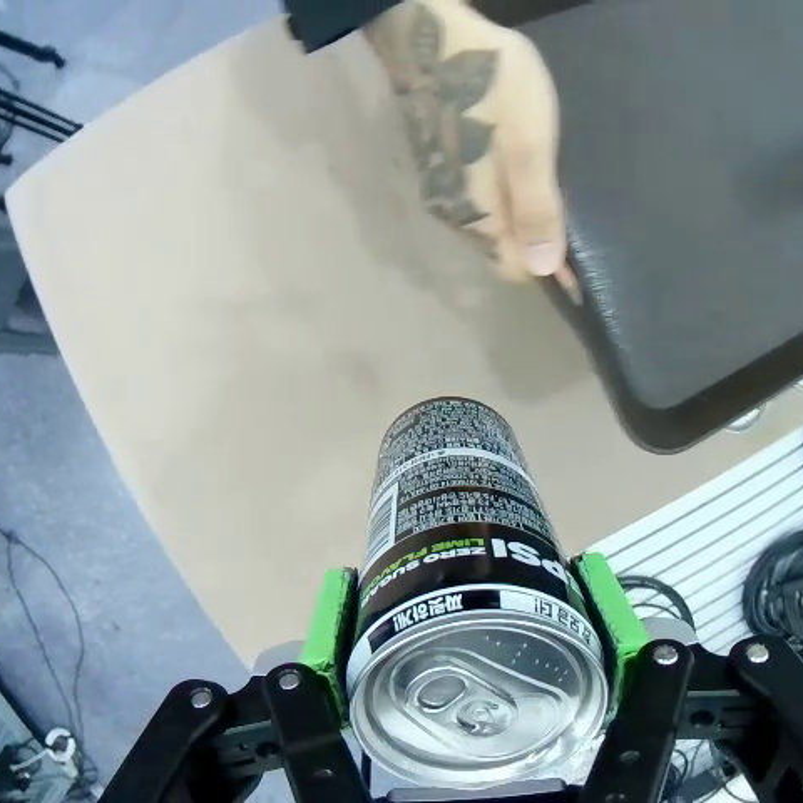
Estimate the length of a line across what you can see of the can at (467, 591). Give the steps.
True size ~ 4.4 cm
Endpoints: (359, 607), (570, 576)
Size in pixels = sqrt((570 - 359)**2 + (607 - 576)**2) = 213 px
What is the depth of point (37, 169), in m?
0.449
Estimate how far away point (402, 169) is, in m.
0.496
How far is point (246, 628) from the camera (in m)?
0.562
